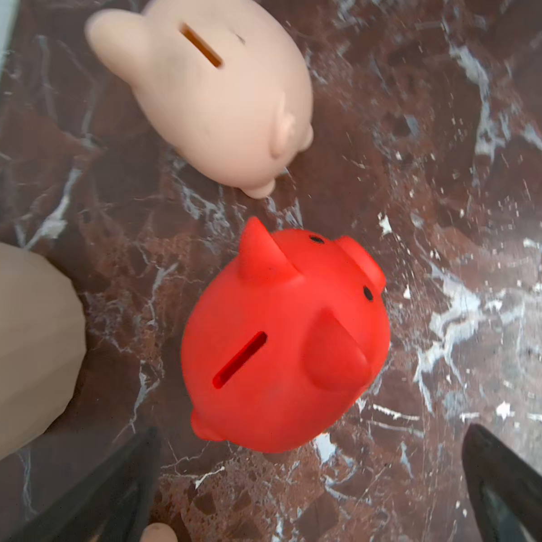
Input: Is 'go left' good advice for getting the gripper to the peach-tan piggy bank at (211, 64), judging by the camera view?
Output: Yes.
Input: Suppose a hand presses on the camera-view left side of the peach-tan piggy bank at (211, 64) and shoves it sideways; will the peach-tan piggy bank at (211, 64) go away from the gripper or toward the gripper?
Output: Toward the gripper.
